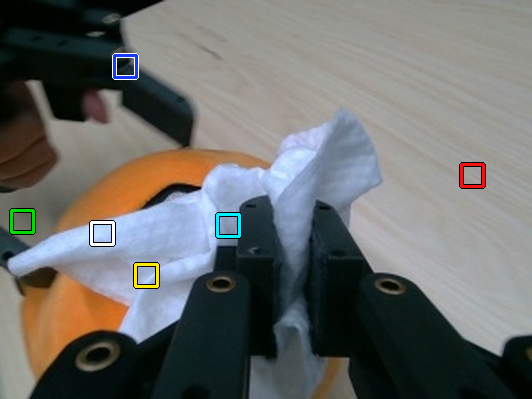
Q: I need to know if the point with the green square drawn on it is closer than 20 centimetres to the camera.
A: No.
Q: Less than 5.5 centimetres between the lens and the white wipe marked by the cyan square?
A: No.
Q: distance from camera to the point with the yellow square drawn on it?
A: 9.6 centimetres.
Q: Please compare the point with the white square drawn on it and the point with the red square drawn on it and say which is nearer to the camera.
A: The point with the white square drawn on it.
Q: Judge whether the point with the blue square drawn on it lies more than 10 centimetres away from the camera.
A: Yes.
